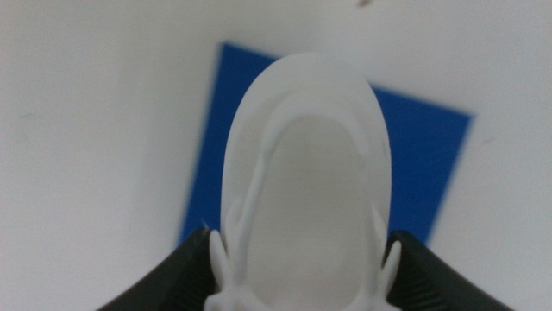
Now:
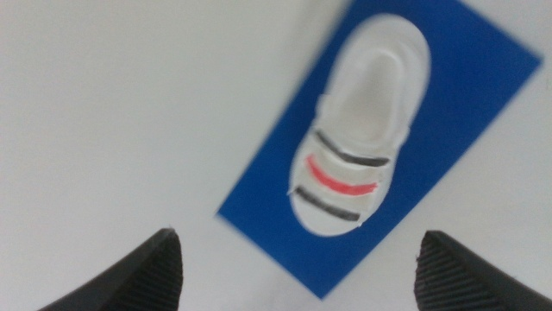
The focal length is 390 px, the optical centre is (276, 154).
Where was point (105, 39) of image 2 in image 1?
out of view
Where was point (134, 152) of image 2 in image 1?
out of view
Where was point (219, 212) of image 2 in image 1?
out of view
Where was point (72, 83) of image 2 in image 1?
out of view
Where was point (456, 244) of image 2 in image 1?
on the gripper
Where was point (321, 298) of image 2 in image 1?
out of view
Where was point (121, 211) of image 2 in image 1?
out of view
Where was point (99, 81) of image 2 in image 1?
out of view
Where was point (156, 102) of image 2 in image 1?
out of view
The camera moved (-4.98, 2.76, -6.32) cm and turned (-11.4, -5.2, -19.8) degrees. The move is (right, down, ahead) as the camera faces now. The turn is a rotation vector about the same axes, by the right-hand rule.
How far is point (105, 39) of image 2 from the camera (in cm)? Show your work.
Match in image 1: out of view, so can't triangulate
Estimated depth ~ 26.7 cm
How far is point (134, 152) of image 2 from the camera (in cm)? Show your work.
Match in image 1: out of view, so can't triangulate
Estimated depth ~ 28.7 cm
